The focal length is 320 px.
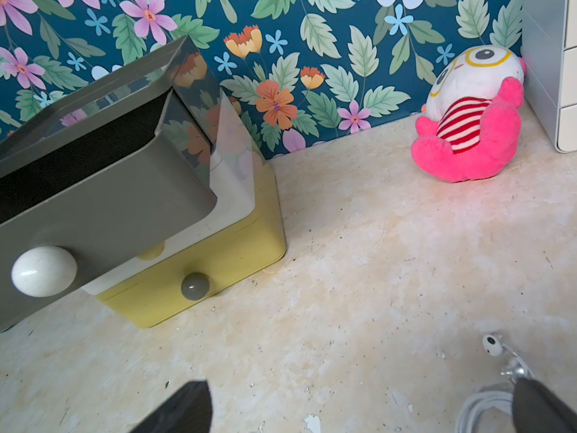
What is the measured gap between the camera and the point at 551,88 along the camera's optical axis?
288 mm

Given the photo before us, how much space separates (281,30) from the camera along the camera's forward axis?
0.495m

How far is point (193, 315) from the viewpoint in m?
0.415

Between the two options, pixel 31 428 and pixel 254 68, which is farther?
pixel 254 68

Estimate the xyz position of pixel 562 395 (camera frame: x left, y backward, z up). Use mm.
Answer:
(-180, -181, -111)

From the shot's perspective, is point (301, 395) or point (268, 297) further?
point (268, 297)

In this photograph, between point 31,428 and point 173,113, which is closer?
point 173,113

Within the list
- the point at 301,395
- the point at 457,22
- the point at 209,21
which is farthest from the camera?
the point at 209,21

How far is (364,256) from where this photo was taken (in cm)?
34.2

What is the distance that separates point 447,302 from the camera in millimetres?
262

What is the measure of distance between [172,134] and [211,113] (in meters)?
0.125

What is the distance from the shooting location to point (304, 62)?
0.515m

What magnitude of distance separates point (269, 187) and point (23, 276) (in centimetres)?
28.8

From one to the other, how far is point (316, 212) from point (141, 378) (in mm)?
262

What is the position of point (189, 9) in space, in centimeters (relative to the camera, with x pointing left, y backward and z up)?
(13.9, -51.0, 28.5)

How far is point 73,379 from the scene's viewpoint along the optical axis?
0.443 meters

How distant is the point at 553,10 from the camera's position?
0.252 m

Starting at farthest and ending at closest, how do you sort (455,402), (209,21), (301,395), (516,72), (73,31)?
(73,31) > (209,21) > (516,72) > (301,395) > (455,402)

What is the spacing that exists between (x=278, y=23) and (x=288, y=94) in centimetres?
10.0

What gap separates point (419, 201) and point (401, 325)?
0.146 meters

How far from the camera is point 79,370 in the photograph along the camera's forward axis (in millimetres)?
448

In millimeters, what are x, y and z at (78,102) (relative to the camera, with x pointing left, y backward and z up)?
(250, -454, 131)

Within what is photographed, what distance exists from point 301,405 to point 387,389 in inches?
2.94
